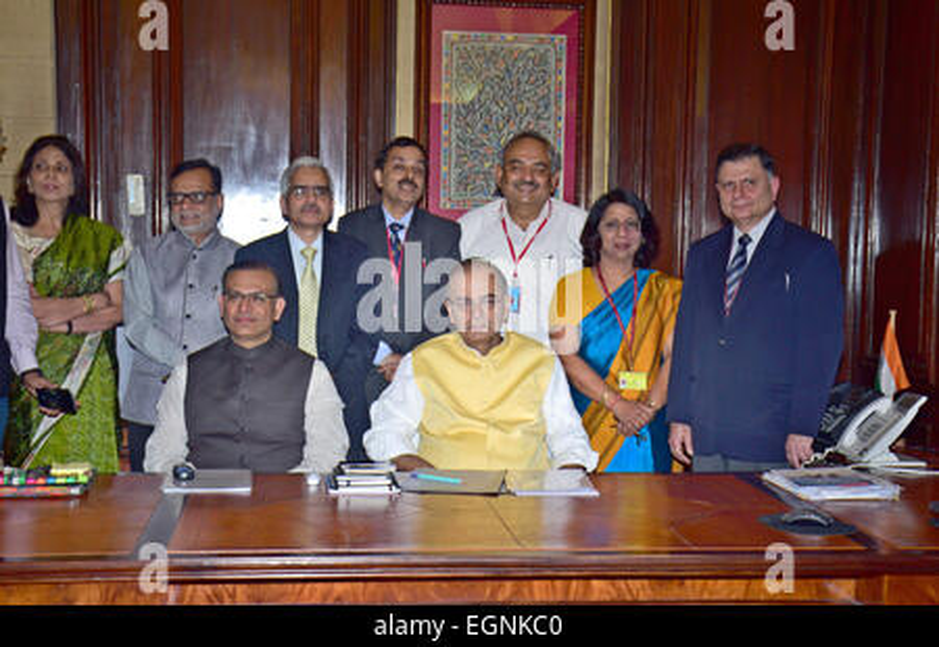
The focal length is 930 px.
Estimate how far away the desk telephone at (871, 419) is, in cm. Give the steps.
Edge pixels: (814, 461), (927, 396)
Real size across the view ≈ 37.7 cm
Apparent size = √((927 - 814)² + (461 - 396)²) = 130 px
Depth = focal length · real size / apparent size = 930 · 37.7 / 130 = 269.7 cm
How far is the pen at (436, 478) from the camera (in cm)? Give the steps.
Edge pixels: (411, 474), (462, 482)
Real size across the view ≈ 13.0 cm
Apparent size = √((462 - 411)² + (482 - 474)²) = 52 px
Depth = focal length · real size / apparent size = 930 · 13.0 / 52 = 232.5 cm
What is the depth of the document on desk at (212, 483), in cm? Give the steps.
Edge pixels: (162, 481), (253, 482)
Real size across the view ≈ 22.3 cm
Apparent size = √((253 - 162)² + (482 - 481)²) = 91 px
Depth = focal length · real size / apparent size = 930 · 22.3 / 91 = 227.9 cm
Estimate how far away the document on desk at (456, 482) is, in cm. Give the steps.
Edge pixels: (396, 480), (504, 483)
Real size across the view ≈ 27.0 cm
Apparent size = √((504 - 396)² + (483 - 480)²) = 108 px
Depth = focal length · real size / apparent size = 930 · 27.0 / 108 = 232.5 cm
